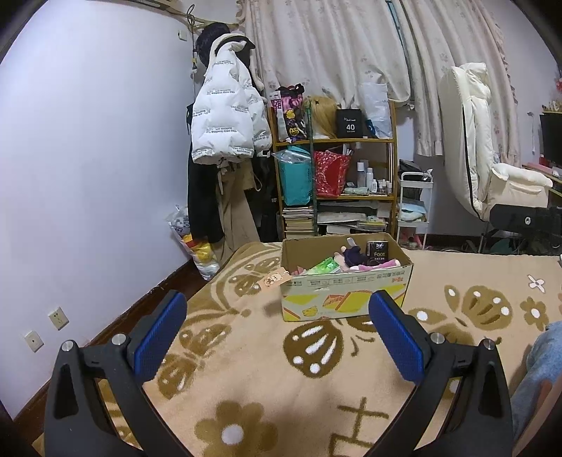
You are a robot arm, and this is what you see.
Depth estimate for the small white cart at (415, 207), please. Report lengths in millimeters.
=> The camera is 1078 mm from the small white cart at (415, 207).
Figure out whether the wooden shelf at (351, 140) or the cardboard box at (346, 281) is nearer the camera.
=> The cardboard box is closest.
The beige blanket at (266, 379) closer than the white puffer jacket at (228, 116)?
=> Yep.
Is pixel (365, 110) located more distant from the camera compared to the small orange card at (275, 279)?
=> Yep.
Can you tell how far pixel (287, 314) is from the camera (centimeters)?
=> Around 38 cm.
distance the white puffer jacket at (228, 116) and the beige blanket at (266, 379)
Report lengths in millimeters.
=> It's about 969 mm.
